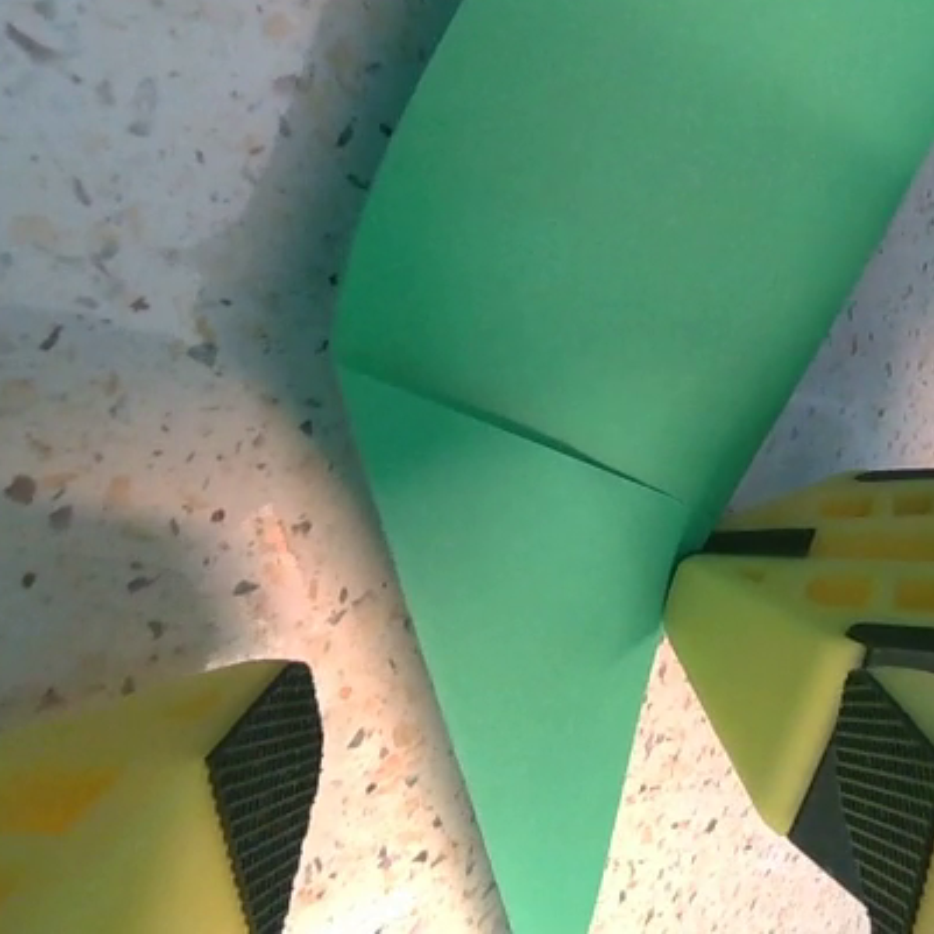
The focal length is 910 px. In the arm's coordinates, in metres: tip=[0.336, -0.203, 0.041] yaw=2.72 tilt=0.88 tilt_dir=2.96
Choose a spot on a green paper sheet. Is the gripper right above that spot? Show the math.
Green paper sheet: at (718, 36)
Going straight down, the gripper lands at: (401, 609)
Offset right in the picture ≈ 0.051 m
Offset up in the picture ≈ 0.068 m
Picture right, in the arm's axes = (cos(yaw), sin(yaw)) = (cos(2.72), sin(2.72)) = (-0.912, 0.409)
Picture up, in the arm's axes = (-sin(yaw), cos(yaw)) = (-0.409, -0.912)
Move = offset right * picture right + offset up * picture up = 0.051 * (-0.912, 0.409) + 0.068 * (-0.409, -0.912) = (-0.074, -0.041) m
Goal = tip + move = (0.336, -0.203) + (-0.074, -0.041) = (0.262, -0.244) m
Distance to move = sqrt((-0.074)^2 + (-0.041)^2) = 0.085 m
Lined up (within 0.02 m)? 0.085 >= 0.02, so no
